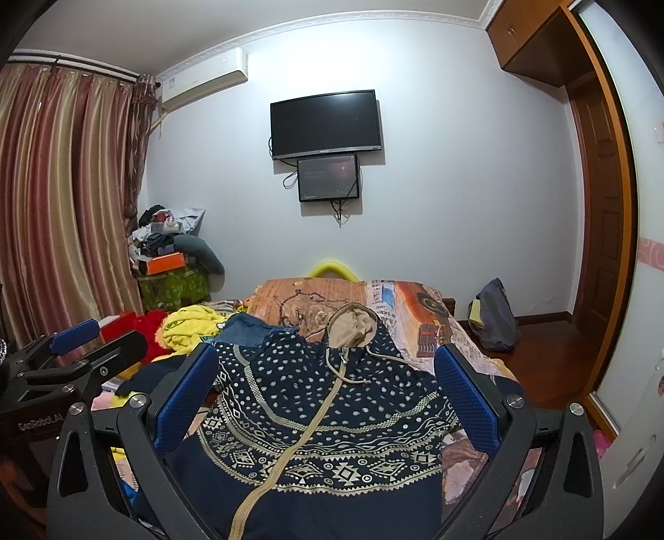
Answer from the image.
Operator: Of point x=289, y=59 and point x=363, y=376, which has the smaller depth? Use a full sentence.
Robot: Looking at point x=289, y=59 and point x=363, y=376, what sits nearer the lens is point x=363, y=376.
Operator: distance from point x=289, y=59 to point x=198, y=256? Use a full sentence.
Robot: The estimated distance from point x=198, y=256 to point x=289, y=59 is 5.5 feet.
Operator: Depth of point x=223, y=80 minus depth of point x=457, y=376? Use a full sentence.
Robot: Seen from the camera, point x=223, y=80 lies further off than point x=457, y=376 by about 4.5 feet.
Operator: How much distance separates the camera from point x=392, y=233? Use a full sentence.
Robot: Looking through the camera, point x=392, y=233 is about 5.4 feet away.
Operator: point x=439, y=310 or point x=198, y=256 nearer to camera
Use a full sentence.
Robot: Comparing point x=439, y=310 with point x=198, y=256, the nearer to the camera is point x=439, y=310.
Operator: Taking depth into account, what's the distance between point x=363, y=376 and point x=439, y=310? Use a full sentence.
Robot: The direct distance between point x=363, y=376 and point x=439, y=310 works out to 1.7 feet.
